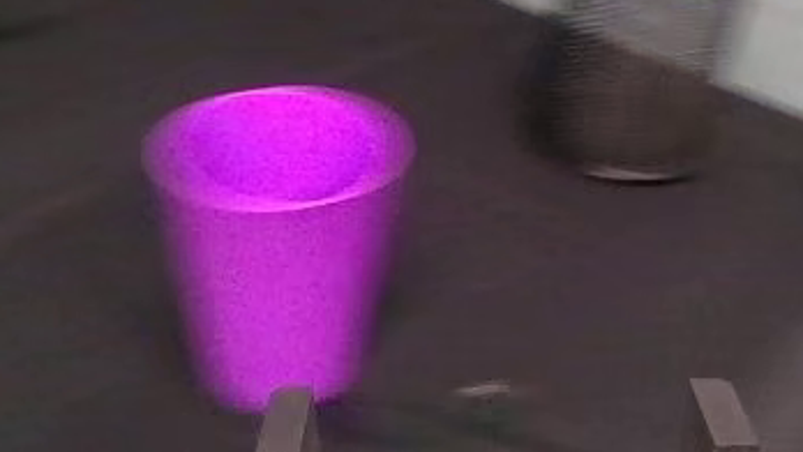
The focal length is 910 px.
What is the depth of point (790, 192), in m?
0.406
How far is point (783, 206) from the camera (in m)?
0.396
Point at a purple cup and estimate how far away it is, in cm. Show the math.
Position in the image: (275, 178)
Edge pixels: (262, 87), (337, 392)
Apparent span = √((337 − 262)² + (392 − 87)²) = 314 px
Actual span ≈ 9.5 cm
Depth = focal length × actual span ÷ apparent span = 910 × 9.5 ÷ 314 = 27.5 cm
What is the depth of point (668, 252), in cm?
36.1
